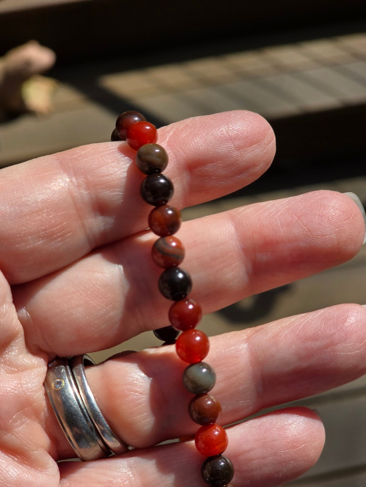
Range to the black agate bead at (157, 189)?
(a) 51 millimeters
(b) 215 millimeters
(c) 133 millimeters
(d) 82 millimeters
(c)
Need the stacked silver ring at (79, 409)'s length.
20 millimeters
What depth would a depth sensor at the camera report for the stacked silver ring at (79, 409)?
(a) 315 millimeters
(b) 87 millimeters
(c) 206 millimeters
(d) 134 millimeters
(d)
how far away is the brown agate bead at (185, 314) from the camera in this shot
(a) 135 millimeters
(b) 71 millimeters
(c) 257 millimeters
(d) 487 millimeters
(a)
